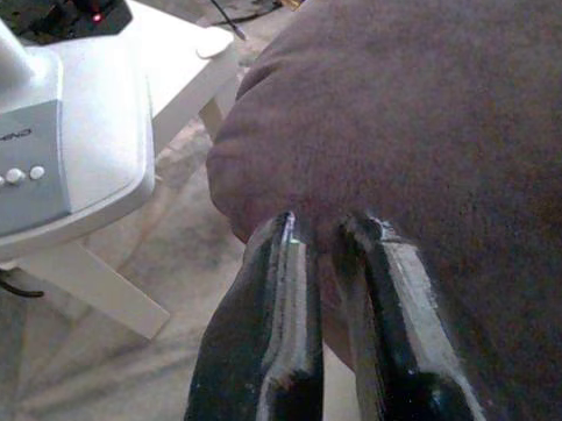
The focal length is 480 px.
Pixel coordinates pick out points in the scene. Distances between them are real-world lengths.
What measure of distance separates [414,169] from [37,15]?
580mm

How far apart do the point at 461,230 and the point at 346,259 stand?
9.5 cm

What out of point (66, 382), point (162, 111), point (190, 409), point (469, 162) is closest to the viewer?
point (190, 409)

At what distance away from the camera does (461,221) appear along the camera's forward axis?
17.3 cm

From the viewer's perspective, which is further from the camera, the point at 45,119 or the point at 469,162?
the point at 45,119

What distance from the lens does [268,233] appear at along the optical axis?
91 mm

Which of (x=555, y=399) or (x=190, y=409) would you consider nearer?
(x=190, y=409)

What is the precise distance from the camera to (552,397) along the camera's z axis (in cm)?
18.1

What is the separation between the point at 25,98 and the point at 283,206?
0.395 meters

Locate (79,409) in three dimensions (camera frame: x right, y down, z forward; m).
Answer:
(-0.321, 0.319, 0.766)

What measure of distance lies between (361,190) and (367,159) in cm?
1.2

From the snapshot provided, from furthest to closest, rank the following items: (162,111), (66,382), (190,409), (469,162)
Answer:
(66,382) → (162,111) → (469,162) → (190,409)

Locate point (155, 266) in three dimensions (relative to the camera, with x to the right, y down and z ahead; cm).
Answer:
(-22.5, 10.1, 85.8)

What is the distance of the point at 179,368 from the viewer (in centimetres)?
76.6

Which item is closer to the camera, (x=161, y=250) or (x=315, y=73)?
(x=315, y=73)

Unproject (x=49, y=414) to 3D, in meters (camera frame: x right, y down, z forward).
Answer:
(-0.372, 0.328, 0.772)

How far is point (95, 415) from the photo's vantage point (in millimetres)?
757

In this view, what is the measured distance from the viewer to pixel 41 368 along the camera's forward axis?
31.99 inches

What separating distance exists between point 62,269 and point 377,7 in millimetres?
455

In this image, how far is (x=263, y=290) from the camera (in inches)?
2.74

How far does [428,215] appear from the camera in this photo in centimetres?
17.5

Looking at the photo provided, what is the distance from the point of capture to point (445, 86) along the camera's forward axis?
7.29 inches

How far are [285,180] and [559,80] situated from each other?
0.118m
